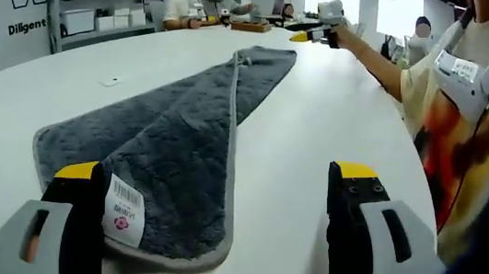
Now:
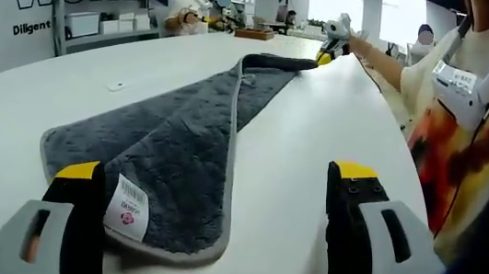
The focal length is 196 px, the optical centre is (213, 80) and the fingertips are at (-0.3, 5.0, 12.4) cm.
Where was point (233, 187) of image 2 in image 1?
[235, 184]
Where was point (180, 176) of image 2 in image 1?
[178, 173]
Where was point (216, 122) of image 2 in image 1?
[215, 116]
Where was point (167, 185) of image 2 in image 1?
[164, 184]
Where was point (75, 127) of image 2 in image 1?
[69, 124]
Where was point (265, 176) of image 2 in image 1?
[268, 172]
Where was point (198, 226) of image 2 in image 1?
[199, 229]
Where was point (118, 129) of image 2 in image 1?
[113, 125]
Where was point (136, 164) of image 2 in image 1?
[131, 162]
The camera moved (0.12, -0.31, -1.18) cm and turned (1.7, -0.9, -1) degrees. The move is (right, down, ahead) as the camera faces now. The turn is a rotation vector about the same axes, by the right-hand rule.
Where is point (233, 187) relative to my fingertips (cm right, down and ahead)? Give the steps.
Match in image 1: (235, 184)
Lens distortion: too large to triangulate
Depth ≈ 17.3 cm
Right of the camera ≈ 2.0 cm
Down from the camera ≈ 10.7 cm
Offset = (right, down, depth) - fingertips = (2.0, 10.7, 17.3) - (-0.3, 5.0, 12.4) = (2.3, 5.7, 4.9) cm
If I closed now, would that point be between the fingertips? no
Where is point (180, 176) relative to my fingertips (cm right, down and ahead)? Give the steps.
Match in image 1: (178, 173)
Lens distortion: too large to triangulate
Depth ≈ 17.3 cm
Right of the camera ≈ -3.3 cm
Down from the camera ≈ 9.4 cm
Offset = (right, down, depth) - fingertips = (-3.3, 9.4, 17.3) - (-0.3, 5.0, 12.4) = (-3.0, 4.4, 4.9) cm
If I closed now, would that point be between the fingertips? no
